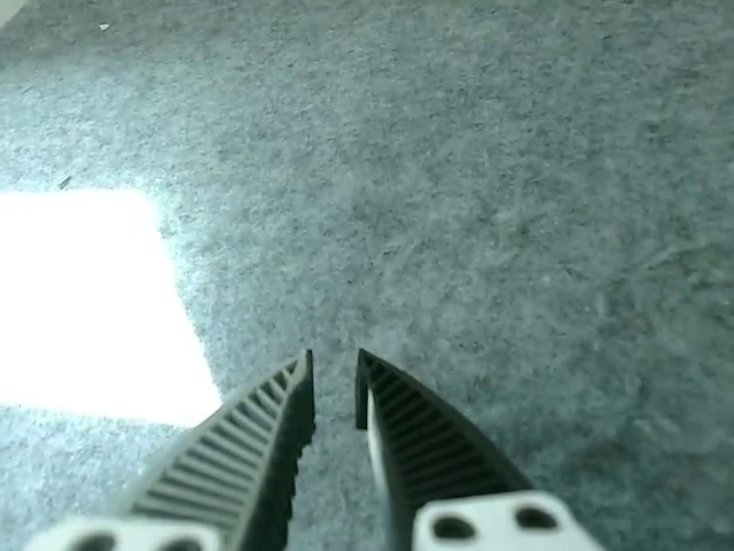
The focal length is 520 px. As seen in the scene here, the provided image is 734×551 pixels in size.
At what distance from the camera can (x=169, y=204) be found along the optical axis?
0.817 ft

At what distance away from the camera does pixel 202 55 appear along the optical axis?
30.8 cm

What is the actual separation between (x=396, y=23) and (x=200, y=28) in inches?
5.03

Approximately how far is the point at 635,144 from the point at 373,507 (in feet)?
0.56

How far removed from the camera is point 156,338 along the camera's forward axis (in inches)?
8.30

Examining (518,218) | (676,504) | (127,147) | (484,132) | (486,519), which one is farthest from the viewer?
(127,147)

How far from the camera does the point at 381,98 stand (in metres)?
0.26

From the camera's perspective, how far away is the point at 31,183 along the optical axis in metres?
0.28

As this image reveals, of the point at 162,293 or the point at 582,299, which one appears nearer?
the point at 582,299

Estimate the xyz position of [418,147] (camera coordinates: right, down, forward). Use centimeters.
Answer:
(2.4, -5.9, 23.2)

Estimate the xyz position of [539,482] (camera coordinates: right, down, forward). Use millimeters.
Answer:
(53, 61, 156)

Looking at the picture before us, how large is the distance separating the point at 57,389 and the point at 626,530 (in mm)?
207

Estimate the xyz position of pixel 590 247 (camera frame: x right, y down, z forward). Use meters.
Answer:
(0.083, -0.011, 0.190)

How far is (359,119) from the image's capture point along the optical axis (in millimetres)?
250

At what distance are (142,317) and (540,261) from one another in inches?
6.37

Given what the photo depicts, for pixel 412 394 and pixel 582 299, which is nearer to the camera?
pixel 412 394

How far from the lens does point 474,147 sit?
0.740 feet

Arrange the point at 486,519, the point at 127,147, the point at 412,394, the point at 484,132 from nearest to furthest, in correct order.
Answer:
the point at 486,519 → the point at 412,394 → the point at 484,132 → the point at 127,147

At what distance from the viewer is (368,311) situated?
19.7 cm

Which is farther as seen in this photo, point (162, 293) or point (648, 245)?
point (162, 293)

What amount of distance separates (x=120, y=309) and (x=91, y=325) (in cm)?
1.4

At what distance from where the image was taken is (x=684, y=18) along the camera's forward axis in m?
0.24

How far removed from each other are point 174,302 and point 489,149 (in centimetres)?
14.9
